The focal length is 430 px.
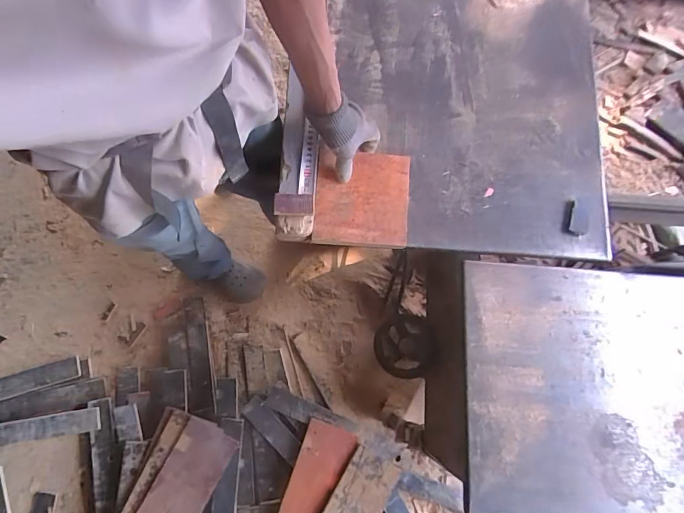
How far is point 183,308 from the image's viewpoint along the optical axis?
1.366 m

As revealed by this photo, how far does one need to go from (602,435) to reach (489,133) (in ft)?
1.746

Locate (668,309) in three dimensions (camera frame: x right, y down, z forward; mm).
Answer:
(541, 89, 771)

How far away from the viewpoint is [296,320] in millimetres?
1403

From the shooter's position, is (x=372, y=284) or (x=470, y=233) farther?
(x=372, y=284)

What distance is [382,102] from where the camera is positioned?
77.2cm

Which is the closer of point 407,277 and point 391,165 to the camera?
point 391,165

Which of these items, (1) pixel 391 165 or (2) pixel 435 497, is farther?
(2) pixel 435 497

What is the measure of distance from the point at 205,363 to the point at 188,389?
0.094 meters

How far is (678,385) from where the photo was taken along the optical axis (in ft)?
2.487

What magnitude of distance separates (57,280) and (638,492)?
157.0 cm

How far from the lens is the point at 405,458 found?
1.338 m

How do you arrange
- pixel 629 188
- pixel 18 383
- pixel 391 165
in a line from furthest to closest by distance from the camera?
pixel 18 383
pixel 629 188
pixel 391 165

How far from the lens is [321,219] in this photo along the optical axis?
695mm

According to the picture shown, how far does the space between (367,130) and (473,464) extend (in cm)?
54.3

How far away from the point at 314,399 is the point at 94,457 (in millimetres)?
684

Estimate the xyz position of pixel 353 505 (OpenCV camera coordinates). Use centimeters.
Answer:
(3.0, 72.9, 125.7)

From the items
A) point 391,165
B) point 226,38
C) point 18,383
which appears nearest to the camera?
point 226,38

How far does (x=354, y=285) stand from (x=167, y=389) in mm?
665

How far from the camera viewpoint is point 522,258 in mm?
1228

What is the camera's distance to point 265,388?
132.6 cm

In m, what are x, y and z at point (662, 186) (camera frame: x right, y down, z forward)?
(0.580, -0.128, 0.841)

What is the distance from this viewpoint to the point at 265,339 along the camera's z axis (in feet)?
4.531
